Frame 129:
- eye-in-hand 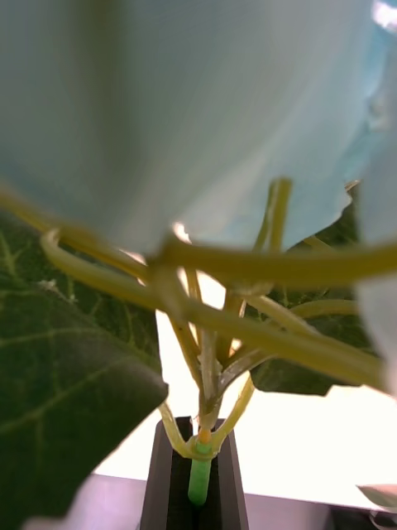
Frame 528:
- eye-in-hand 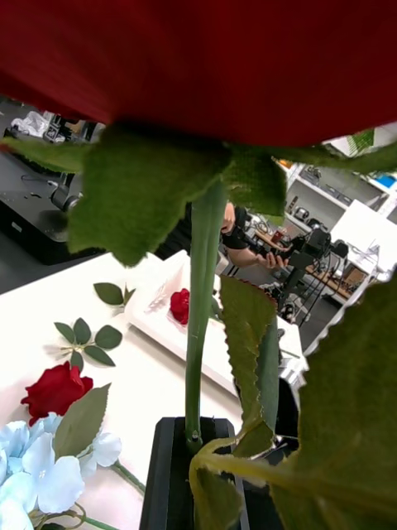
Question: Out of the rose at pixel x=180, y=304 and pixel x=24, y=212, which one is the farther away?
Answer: Comparing the rose at pixel x=180, y=304 with pixel x=24, y=212, the object at greater depth is pixel x=24, y=212.

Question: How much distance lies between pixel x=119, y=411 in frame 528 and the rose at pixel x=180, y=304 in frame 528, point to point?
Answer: Measured in 3D, the distance from pixel x=119, y=411 in frame 528 to the rose at pixel x=180, y=304 in frame 528 is 0.296 metres.

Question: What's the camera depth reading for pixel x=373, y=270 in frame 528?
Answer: Along the camera's viewing axis, pixel x=373, y=270 in frame 528 is 2.313 metres out.

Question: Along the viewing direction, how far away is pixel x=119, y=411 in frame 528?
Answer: From the lens, pixel x=119, y=411 in frame 528 is about 0.476 metres away.

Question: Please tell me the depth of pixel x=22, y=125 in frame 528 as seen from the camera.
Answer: Measured from the camera, pixel x=22, y=125 in frame 528 is 3.799 metres away.

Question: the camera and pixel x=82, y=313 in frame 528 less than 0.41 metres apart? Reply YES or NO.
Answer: NO

